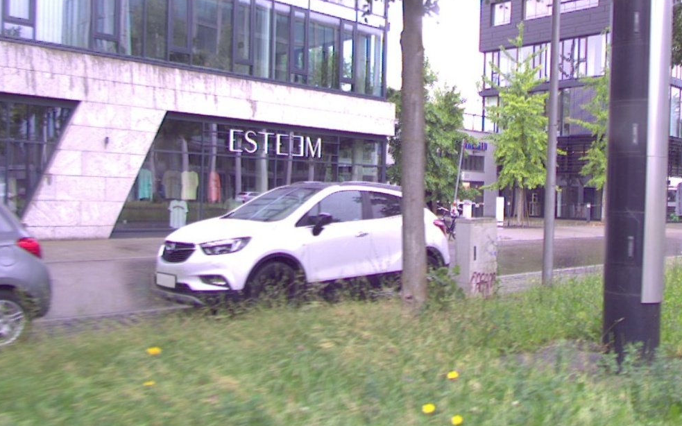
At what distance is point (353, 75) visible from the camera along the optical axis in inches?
1568

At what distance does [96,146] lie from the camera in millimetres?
18113

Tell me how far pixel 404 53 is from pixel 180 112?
13.9 m

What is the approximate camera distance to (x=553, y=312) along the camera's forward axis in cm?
733

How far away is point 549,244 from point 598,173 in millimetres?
28897

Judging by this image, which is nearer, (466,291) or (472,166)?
(466,291)

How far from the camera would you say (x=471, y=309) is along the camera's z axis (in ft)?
23.3

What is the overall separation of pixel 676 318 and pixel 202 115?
50.8 feet

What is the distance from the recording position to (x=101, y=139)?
59.7ft

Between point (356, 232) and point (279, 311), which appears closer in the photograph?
point (279, 311)

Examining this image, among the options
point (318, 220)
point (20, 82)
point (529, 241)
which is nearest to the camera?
point (318, 220)

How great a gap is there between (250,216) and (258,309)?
7.30 feet

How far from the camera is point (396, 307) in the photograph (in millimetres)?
6978

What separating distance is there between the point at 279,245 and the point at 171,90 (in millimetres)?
12435

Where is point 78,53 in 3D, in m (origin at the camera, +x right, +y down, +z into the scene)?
(-6.48, -3.81, 17.70)

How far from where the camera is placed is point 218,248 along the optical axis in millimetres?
7854

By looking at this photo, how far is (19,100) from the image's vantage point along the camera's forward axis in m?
17.1

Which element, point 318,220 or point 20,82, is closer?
point 318,220

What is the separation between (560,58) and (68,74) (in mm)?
12589

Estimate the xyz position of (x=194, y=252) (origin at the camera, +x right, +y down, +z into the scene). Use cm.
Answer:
(-161, 43, 787)

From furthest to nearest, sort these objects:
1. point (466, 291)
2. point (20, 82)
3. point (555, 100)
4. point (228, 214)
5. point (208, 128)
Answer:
point (208, 128) → point (20, 82) → point (555, 100) → point (228, 214) → point (466, 291)

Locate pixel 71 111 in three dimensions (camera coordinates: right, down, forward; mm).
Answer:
(-6669, -2453, 17814)

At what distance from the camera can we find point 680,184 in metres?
40.9
